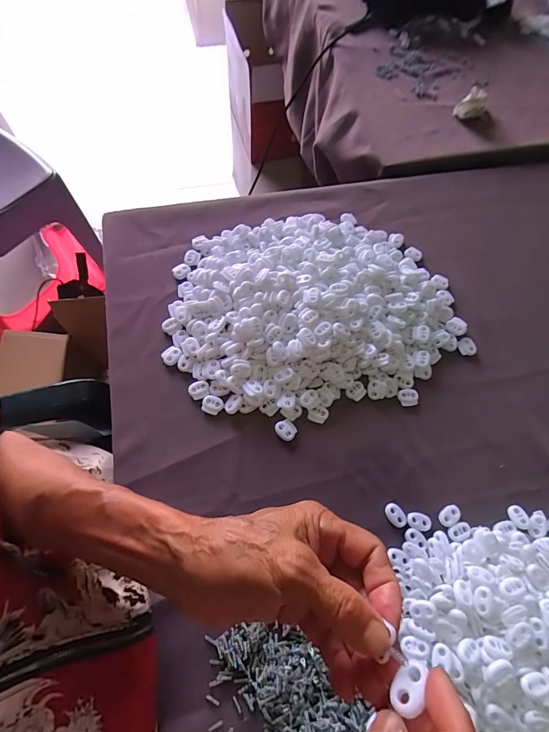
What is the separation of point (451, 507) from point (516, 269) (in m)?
0.33

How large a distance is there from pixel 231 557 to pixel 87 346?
755mm

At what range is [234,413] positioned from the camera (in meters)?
0.40

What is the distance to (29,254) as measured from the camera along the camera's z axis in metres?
1.06

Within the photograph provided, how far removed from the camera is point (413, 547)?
1.158ft

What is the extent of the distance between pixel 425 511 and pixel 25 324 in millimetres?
1005

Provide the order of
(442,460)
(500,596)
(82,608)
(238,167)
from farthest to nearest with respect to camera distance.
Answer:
(238,167) → (442,460) → (500,596) → (82,608)

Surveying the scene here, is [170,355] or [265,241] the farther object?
[265,241]

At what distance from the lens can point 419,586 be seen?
332mm

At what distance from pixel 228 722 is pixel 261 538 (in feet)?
0.73

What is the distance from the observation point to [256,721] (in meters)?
0.30

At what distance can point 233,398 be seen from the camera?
1.317ft

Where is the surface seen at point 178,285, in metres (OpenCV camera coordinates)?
(-0.117, -0.097, 0.459)

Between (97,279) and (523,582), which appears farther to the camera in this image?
(97,279)

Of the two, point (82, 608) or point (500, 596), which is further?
point (500, 596)

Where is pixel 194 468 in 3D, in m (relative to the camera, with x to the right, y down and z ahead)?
(-0.080, 0.102, 0.378)

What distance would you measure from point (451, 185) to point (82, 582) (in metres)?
0.64

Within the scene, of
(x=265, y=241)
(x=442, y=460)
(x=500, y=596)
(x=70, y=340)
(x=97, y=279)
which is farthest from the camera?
(x=97, y=279)

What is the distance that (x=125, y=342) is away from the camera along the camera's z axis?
0.43 meters

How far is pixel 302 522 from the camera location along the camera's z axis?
8.29 inches

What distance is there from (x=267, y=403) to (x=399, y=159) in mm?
424

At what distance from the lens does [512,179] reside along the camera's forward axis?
54.4 centimetres

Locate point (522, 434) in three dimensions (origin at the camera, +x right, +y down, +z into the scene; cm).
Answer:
(26.7, 7.4, 40.7)
